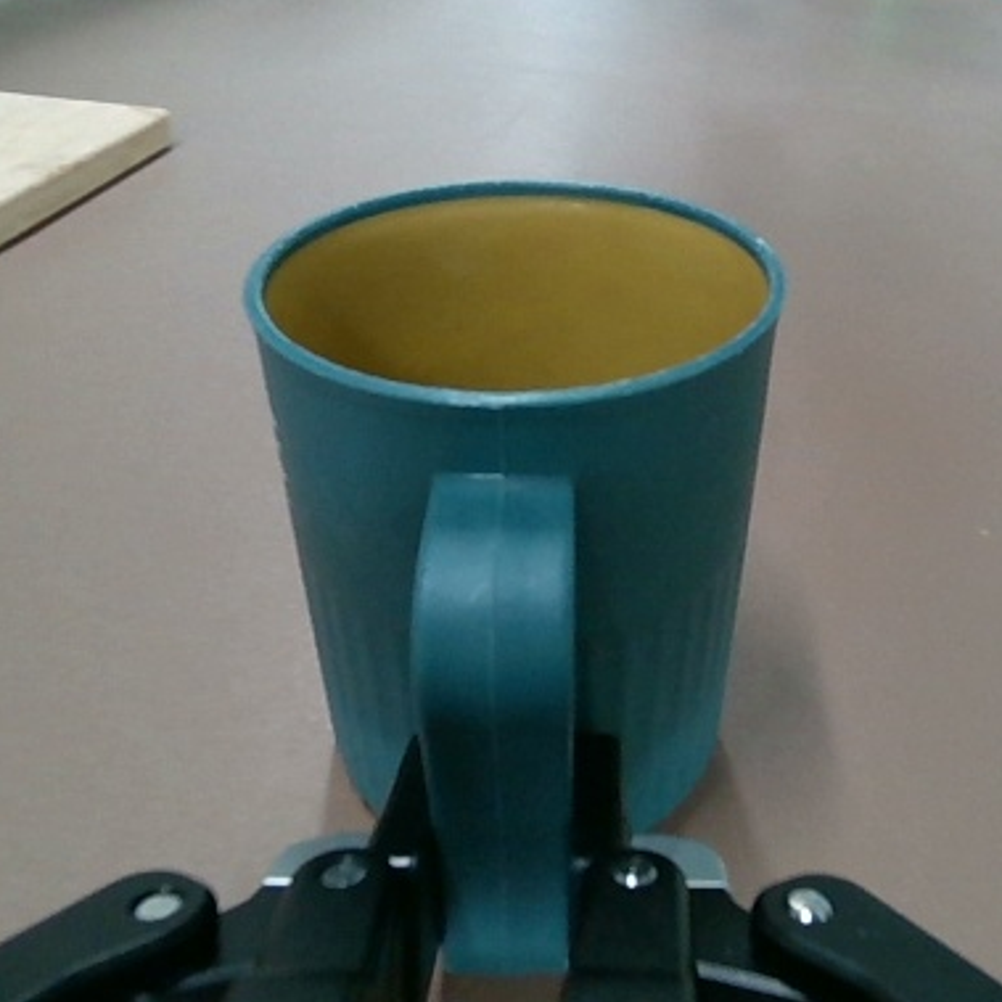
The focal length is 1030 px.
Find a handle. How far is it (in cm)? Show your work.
Location: (495, 567)
Endpoints: (419, 724), (572, 724)
Size in the image = 572 - 419 = 153 px
Actual size ≈ 1.7 cm
Distance from the camera = focal length × actual size / size in the image = 1030 × 1.7 / 153 = 11.4 cm
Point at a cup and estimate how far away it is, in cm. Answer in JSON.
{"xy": [519, 368], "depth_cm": 18.8}
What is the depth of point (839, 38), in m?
0.923
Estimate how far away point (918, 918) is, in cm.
17.2
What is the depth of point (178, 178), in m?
0.462
